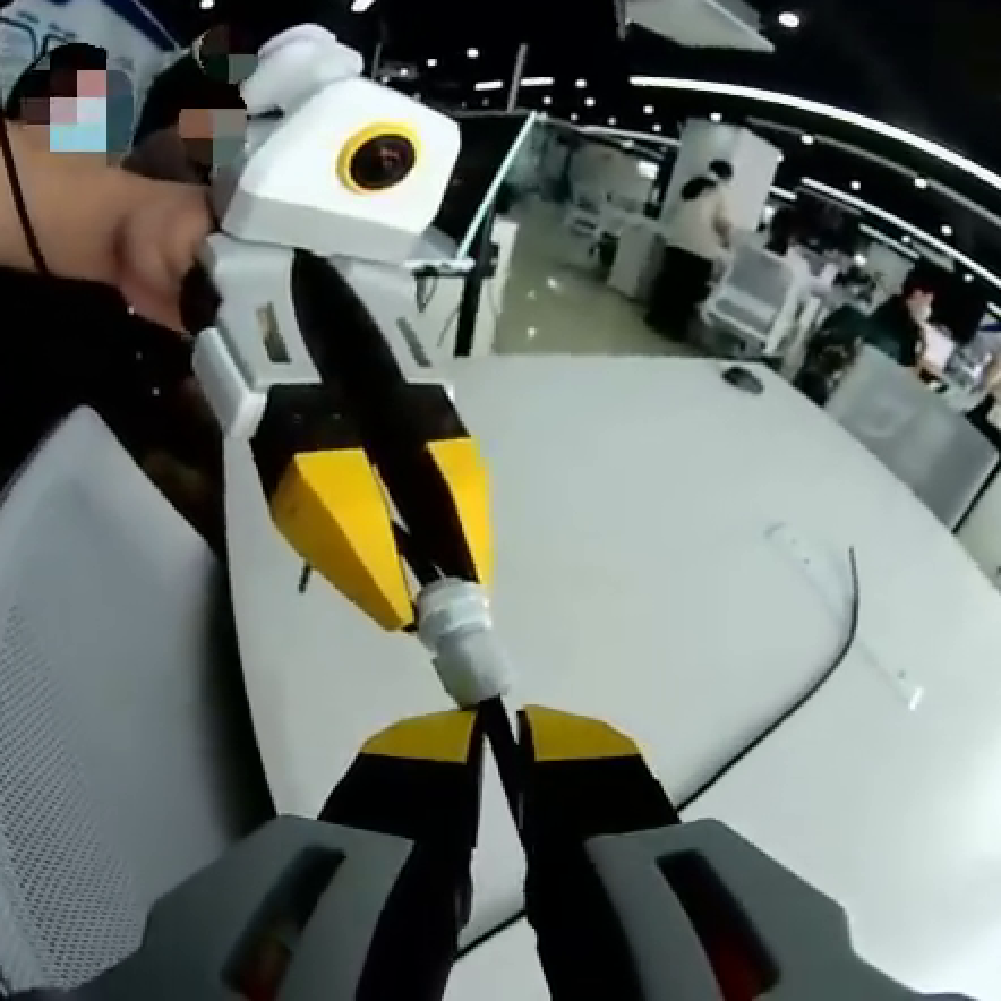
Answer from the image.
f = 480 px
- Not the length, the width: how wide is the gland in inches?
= 0.7
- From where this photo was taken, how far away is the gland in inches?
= 4.5
